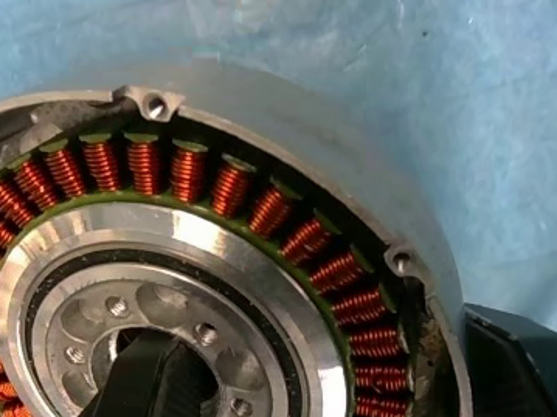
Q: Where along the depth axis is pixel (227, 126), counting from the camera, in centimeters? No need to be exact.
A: Roughly 8 centimeters from the viewpoint.
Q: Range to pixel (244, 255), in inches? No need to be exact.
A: Depth: 3 inches.
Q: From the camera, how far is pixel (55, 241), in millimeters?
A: Somewhere near 91 millimeters.
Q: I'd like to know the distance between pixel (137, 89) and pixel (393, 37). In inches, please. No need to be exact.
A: About 2 inches apart.
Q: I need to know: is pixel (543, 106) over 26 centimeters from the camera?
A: nope
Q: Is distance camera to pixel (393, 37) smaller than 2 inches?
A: nope
